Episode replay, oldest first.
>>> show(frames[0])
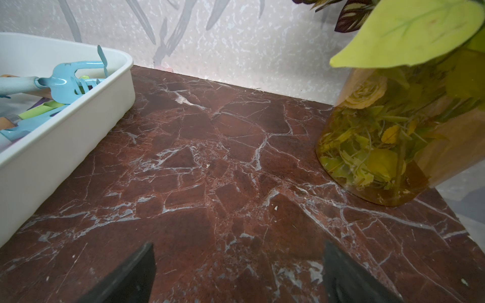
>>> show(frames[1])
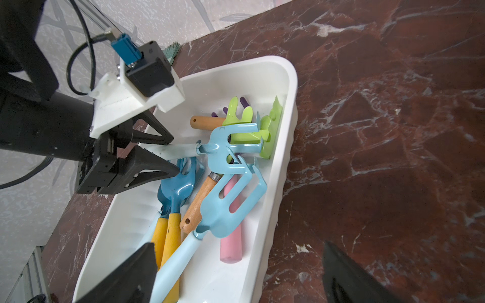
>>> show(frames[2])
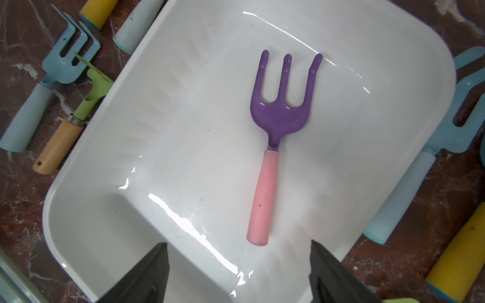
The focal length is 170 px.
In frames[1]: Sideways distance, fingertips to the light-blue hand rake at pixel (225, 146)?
Left by 1.7cm
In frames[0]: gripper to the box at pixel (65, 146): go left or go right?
Left
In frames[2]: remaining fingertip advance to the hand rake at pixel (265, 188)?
9.2cm
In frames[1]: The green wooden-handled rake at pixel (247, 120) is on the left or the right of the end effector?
Right
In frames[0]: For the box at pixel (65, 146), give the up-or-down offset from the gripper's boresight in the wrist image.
Up by 1.4cm
